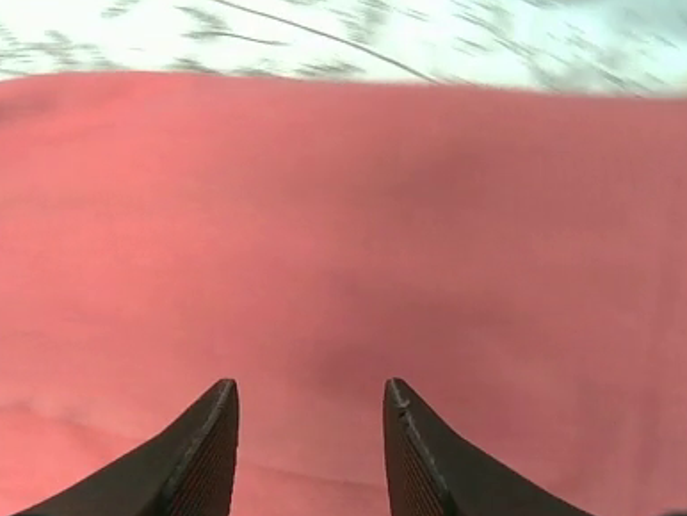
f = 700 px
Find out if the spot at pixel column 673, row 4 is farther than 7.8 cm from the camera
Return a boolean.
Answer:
true
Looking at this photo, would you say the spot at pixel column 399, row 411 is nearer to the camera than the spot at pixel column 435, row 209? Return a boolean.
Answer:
true
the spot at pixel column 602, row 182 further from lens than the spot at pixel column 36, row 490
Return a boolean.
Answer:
false
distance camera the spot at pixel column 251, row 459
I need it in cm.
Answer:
22.0 cm
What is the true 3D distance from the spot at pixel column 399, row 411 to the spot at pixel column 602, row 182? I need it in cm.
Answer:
10.1 cm
